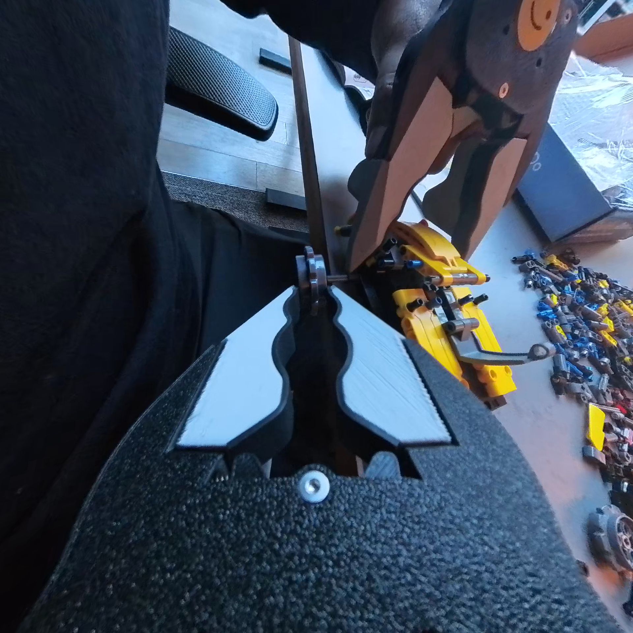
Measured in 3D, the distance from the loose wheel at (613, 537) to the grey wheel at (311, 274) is 10.0 in.
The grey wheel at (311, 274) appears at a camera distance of 5.4 in.
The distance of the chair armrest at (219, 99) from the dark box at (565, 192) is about 14.7 in.
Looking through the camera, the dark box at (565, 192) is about 11.4 in away.
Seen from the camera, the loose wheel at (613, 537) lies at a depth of 6.7 in.
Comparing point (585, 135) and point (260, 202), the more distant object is point (260, 202).
